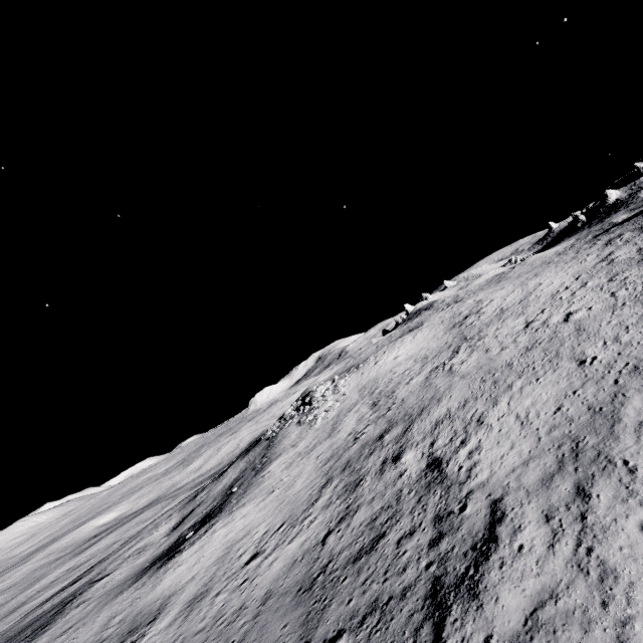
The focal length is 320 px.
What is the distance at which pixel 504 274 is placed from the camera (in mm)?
54500

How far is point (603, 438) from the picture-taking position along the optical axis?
473 inches

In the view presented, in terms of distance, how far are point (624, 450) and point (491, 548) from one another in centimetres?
566

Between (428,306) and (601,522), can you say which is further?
(428,306)

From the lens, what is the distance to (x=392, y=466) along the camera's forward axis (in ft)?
62.5

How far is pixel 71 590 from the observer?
129 feet

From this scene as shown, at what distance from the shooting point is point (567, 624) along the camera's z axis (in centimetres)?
744

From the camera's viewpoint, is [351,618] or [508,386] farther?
[508,386]

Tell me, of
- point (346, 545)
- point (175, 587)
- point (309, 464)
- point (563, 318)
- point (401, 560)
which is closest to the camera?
point (401, 560)

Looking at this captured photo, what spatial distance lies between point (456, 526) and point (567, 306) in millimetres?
20486

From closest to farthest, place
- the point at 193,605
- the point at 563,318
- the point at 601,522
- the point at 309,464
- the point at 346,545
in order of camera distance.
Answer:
the point at 601,522, the point at 346,545, the point at 193,605, the point at 563,318, the point at 309,464

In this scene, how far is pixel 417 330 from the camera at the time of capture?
149ft

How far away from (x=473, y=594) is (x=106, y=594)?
101 feet

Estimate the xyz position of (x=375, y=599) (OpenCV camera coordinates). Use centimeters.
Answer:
(186, 959, 1110)

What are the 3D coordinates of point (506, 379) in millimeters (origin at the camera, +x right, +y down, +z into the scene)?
(11693, 3644, 20281)

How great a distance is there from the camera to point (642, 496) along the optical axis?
9.20 m

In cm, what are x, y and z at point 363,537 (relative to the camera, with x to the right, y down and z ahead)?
(192, 992, 1480)

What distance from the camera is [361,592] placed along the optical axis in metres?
11.8

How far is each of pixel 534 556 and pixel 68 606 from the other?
38.5m

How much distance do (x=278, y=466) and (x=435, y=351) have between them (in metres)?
19.5

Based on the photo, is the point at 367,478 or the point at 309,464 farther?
the point at 309,464

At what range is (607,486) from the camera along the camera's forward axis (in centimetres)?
1011

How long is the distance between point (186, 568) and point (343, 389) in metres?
22.8
